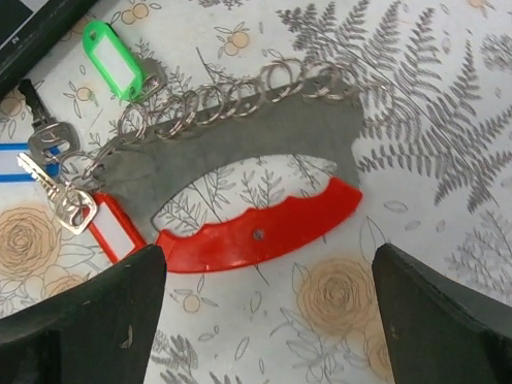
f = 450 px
The horizontal direction the green tag must move in the image to reach the red curved handle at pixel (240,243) is right.
The side of the image the silver key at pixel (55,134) must move toward to reach the red curved handle is the right.
In image terms, the vertical direction the silver key must move to reach the red curved handle is down.
The vertical direction in the picture that takes the green tag to the silver key is down.
